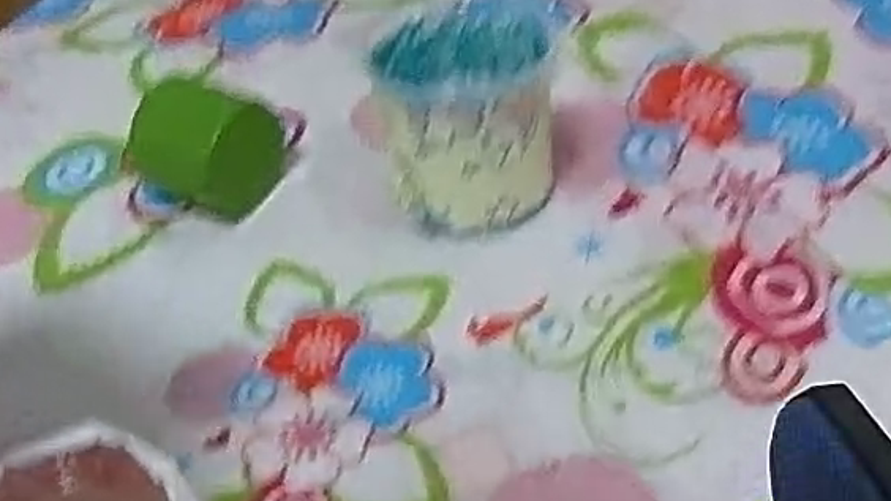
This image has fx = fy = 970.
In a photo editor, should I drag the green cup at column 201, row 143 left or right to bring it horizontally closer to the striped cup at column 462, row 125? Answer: right
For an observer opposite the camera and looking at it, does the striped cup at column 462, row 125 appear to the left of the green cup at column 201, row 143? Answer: yes
